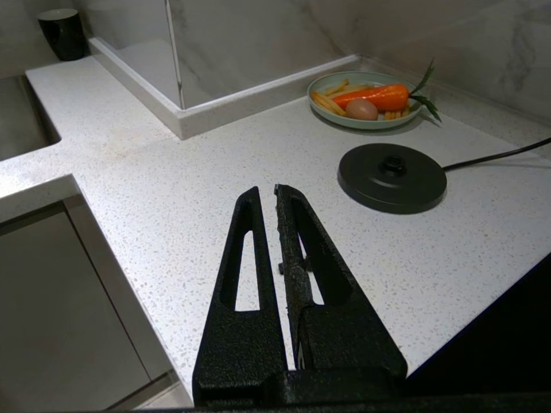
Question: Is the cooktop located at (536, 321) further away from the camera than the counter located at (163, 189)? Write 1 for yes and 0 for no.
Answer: 0

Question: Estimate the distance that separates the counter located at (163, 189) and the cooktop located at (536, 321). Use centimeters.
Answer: ~42.4 cm

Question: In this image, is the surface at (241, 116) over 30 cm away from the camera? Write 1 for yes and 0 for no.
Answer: 1

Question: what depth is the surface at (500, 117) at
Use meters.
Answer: ~0.590 m

